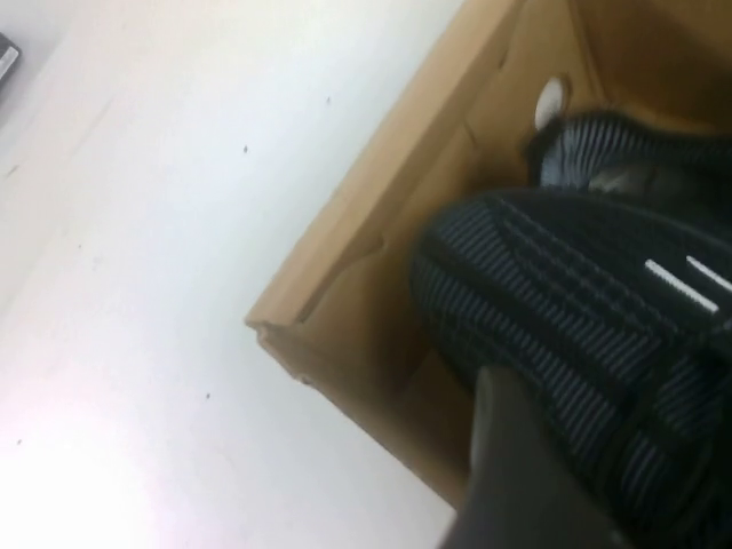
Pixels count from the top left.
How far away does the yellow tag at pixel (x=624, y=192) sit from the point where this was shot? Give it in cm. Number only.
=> can't see any yellow tag
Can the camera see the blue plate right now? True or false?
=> false
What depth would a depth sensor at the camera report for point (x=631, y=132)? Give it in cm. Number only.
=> 26.6
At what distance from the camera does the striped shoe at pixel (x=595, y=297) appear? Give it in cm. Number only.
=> 22.9
